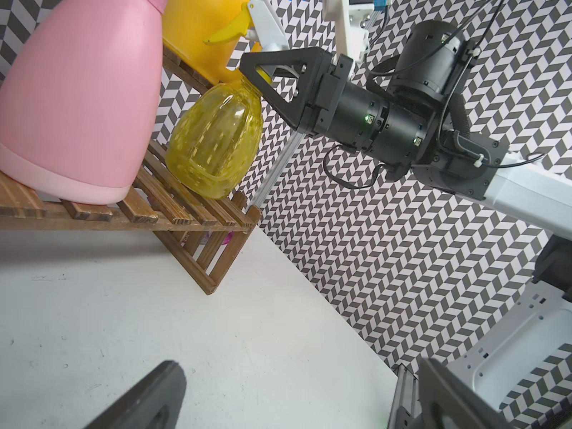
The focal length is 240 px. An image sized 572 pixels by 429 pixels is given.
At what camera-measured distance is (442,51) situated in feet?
0.819

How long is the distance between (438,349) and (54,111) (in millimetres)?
830

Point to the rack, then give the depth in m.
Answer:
[12,208], 0.131 m

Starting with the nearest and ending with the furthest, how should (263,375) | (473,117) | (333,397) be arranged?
(263,375), (333,397), (473,117)

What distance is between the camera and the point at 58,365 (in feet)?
0.673

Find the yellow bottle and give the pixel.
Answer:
(215, 144)

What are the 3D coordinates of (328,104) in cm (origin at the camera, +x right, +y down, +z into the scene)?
(4.2, -9.9, 23.9)

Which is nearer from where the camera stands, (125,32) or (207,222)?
(125,32)

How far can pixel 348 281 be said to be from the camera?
760 millimetres

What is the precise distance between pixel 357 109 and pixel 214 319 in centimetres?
33.4

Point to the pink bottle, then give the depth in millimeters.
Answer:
[79, 97], 149 millimeters

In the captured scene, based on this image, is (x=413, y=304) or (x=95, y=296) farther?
(x=413, y=304)

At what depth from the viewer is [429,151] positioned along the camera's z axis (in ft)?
0.881

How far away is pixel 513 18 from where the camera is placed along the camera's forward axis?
2.155ft

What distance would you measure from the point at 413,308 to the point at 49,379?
29.37 inches

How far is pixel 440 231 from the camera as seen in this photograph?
66.7 cm

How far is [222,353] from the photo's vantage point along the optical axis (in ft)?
1.058

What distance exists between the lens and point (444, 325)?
0.633m

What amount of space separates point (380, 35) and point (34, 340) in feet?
3.346

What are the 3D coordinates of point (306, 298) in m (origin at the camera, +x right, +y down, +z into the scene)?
(0.056, 0.212, 0.635)
